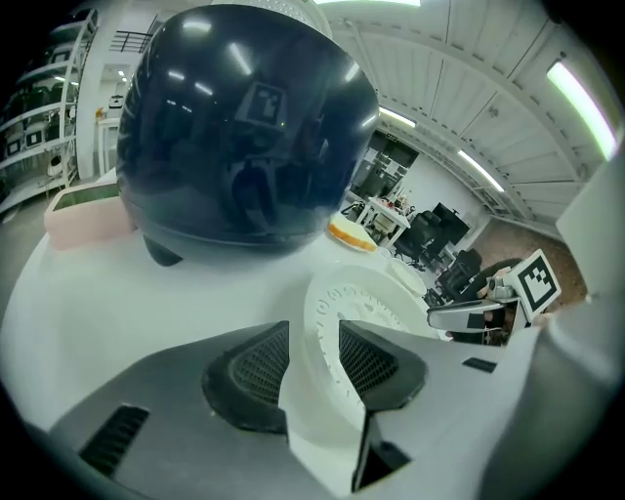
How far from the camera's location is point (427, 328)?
7.24 inches

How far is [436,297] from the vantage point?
7.211ft

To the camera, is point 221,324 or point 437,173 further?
point 437,173

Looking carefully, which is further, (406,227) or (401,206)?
(401,206)

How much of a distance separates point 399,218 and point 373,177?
11.131 ft

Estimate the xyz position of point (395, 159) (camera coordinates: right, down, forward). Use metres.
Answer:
(2.565, -2.859, 3.873)

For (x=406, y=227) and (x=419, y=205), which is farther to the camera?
(x=419, y=205)

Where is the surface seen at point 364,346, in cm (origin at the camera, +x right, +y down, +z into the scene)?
(3.1, 5.9, 7.8)

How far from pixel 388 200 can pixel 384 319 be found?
2.678 metres

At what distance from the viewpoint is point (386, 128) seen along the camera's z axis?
10.822ft

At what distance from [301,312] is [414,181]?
208.39 inches

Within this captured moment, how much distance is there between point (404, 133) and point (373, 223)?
2.922 meters

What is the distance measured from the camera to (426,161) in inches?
134.72

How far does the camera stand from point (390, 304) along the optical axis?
21.7 cm

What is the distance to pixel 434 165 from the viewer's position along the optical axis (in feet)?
10.942

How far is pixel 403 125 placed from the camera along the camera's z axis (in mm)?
2784

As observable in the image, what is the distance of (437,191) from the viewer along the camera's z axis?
352.2 cm
